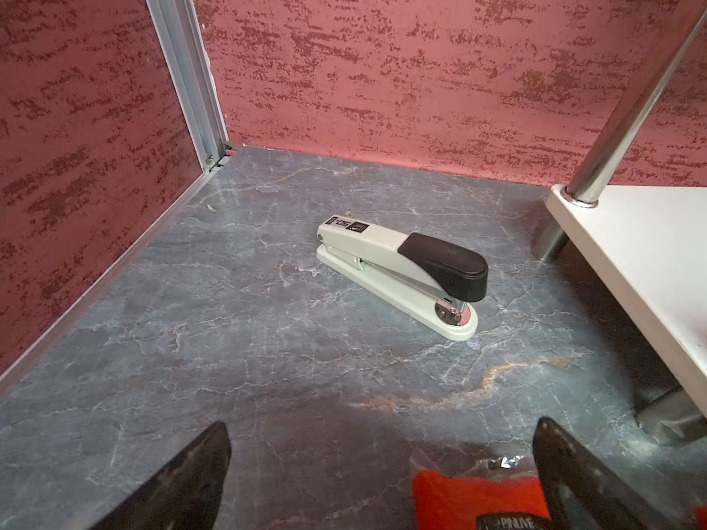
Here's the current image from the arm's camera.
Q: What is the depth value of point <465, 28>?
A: 12.7 in
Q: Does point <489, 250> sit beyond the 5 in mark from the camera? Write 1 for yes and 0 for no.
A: 1
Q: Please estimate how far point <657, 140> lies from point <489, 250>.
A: 11.2 in
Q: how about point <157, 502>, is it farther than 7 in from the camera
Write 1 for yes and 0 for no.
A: 0
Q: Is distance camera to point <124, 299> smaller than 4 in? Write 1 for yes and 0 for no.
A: 0
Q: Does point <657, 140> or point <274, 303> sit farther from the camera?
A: point <657, 140>
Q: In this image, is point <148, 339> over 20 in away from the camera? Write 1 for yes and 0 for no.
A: 0
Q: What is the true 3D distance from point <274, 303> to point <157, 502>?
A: 7.3 in
